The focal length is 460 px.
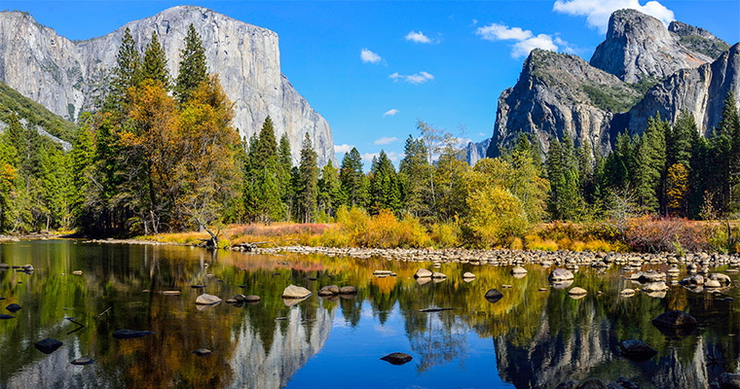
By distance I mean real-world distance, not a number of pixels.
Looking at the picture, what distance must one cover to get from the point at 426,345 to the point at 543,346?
235 cm

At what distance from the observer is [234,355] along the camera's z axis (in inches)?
330

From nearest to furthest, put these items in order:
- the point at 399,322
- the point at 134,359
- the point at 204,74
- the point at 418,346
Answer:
the point at 134,359 < the point at 418,346 < the point at 399,322 < the point at 204,74

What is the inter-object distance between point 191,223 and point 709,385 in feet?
146

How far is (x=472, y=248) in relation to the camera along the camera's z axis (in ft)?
109

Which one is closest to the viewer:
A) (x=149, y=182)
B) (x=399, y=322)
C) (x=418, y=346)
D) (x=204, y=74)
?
(x=418, y=346)

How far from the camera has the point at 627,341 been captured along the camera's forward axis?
29.7 ft

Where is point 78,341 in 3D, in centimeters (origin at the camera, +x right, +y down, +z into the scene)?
(-568, 288, 900)

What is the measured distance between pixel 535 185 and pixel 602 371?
4629 cm

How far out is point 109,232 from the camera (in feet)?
164

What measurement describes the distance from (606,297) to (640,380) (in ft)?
26.6

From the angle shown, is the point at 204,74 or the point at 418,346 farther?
the point at 204,74

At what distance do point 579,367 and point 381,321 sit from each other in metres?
4.91

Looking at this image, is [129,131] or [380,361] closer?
[380,361]

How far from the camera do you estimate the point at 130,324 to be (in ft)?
34.4

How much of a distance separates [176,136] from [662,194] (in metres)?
71.0

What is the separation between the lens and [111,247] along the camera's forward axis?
114ft

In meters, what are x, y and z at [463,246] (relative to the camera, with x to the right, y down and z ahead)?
(6.85, 3.80, 33.69)

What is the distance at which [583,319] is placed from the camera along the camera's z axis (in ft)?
38.3

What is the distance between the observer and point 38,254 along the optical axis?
28.0 m

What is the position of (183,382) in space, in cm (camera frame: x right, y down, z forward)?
(-279, 282, 692)

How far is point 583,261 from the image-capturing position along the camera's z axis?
82.6 ft

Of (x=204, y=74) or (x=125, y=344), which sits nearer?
(x=125, y=344)
